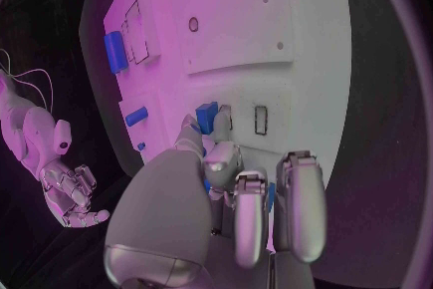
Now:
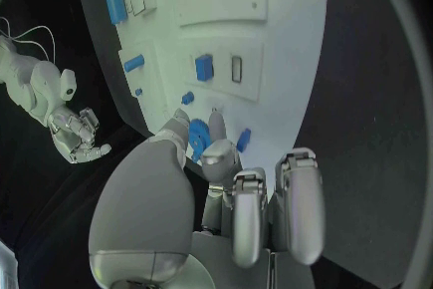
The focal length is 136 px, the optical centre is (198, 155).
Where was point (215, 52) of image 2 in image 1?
[233, 102]
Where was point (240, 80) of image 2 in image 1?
[265, 132]
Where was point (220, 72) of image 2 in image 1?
[240, 124]
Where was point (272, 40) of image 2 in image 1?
[299, 83]
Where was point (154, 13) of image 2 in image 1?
[158, 61]
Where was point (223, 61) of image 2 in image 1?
[244, 111]
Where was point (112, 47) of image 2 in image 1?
[113, 98]
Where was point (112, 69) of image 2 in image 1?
[113, 121]
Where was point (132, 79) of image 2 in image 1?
[135, 133]
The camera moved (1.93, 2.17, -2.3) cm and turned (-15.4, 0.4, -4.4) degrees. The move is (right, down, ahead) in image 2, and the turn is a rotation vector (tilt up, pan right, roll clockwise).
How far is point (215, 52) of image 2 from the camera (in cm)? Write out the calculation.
In image 1: (233, 102)
Lens distortion: too large to triangulate
Depth ≈ 13.5 cm
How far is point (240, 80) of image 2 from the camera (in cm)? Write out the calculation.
In image 1: (265, 132)
Lens distortion: too large to triangulate
Depth ≈ 13.5 cm
